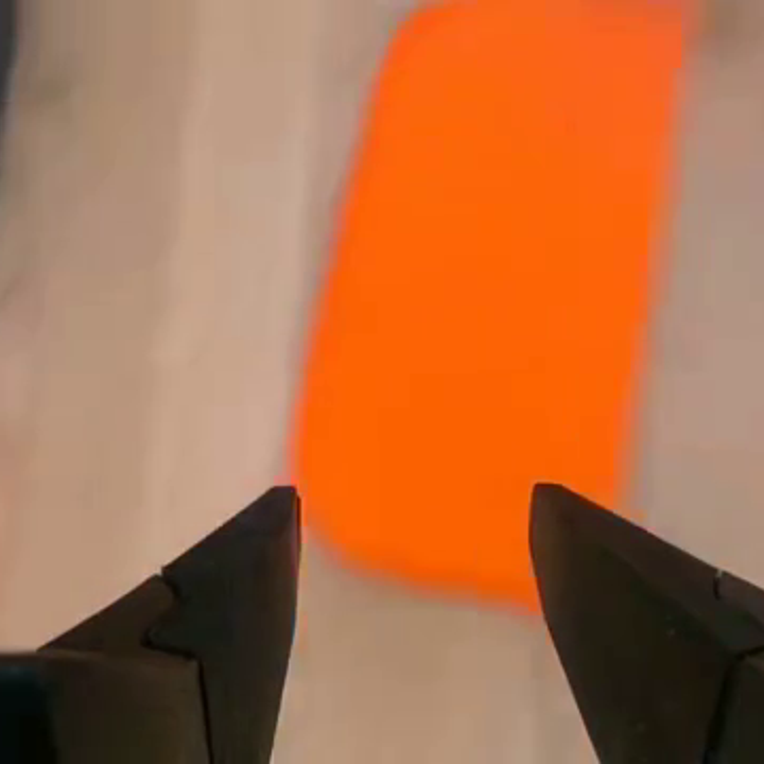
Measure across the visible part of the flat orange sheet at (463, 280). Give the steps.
Physical size ≈ 10.0 cm
Endpoints: (332, 259), (648, 311)
Size in the image = √((648 − 332)² + (311 − 259)²) = 320 px
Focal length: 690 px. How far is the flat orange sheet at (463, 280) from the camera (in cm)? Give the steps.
Distance = focal length × physical size / size in the image = 690 × 10.0 / 320 = 21.6 cm
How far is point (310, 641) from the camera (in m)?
0.204
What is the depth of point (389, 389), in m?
0.215
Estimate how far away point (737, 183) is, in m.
0.216
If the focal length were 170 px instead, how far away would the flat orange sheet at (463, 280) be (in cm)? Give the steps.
Distance = focal length × physical size / size in the image = 170 × 10.0 / 320 = 5.3 cm
